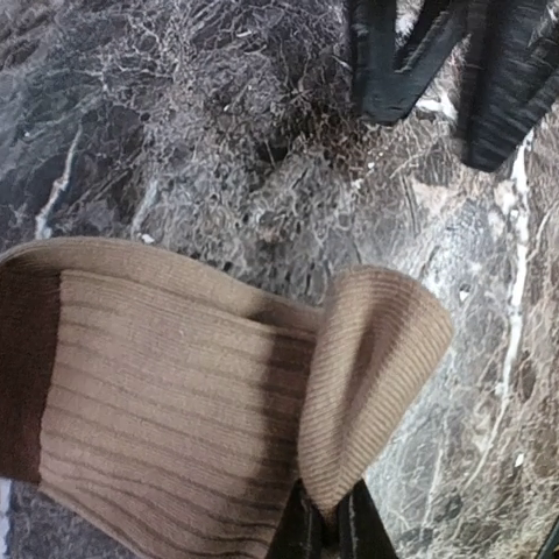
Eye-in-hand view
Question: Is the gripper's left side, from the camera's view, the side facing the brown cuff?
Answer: Yes.

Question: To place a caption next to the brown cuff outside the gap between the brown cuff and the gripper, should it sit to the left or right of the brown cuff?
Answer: Left.

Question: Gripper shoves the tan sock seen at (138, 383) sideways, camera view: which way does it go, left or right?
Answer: Left.

